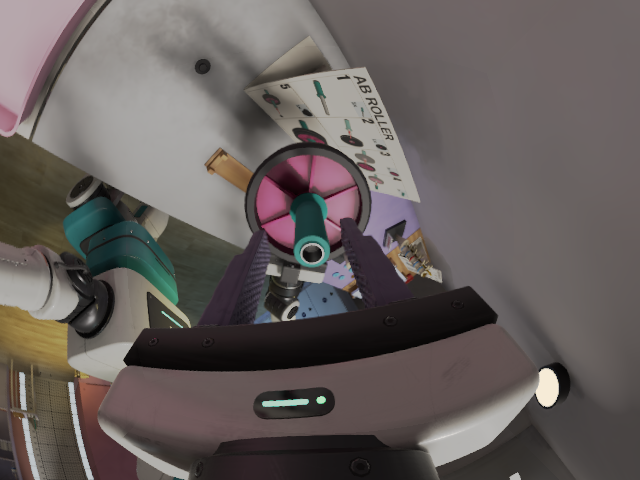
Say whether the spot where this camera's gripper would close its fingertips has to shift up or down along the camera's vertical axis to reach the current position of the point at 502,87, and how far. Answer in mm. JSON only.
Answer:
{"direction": "up", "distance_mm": 175}

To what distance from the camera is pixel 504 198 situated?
0.360 m

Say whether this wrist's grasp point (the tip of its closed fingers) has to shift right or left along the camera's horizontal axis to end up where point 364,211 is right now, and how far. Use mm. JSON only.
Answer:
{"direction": "right", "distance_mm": 74}

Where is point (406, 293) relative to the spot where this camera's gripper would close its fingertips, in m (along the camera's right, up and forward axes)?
(0.050, -0.025, -0.110)

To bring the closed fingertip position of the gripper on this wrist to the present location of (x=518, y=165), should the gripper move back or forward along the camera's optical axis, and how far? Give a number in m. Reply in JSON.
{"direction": "forward", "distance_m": 0.057}

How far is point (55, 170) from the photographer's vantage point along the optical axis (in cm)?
76.9

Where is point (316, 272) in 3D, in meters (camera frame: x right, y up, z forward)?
(-0.006, -0.060, 0.453)

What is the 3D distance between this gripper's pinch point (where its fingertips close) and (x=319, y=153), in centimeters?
13.6

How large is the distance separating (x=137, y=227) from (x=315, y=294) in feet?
8.148

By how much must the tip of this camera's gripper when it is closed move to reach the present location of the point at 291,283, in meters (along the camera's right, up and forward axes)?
(-0.040, -0.083, 0.245)

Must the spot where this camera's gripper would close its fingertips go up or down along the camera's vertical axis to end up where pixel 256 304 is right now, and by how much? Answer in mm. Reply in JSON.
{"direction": "down", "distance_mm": 41}

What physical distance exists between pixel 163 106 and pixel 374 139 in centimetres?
44.5

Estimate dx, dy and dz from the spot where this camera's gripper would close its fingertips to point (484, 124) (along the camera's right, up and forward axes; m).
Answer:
(0.254, 0.167, 0.070)

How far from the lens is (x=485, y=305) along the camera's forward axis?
0.219 ft

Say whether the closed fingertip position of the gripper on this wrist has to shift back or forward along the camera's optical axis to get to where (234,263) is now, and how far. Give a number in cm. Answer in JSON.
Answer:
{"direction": "back", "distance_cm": 6.0}

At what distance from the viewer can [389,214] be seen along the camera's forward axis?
1123mm

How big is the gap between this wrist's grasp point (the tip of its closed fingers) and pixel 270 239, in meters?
0.156

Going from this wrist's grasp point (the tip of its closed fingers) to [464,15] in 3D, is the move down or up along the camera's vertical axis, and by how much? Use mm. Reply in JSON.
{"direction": "up", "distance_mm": 234}

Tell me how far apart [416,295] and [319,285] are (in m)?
1.160

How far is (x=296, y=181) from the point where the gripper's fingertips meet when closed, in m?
0.145
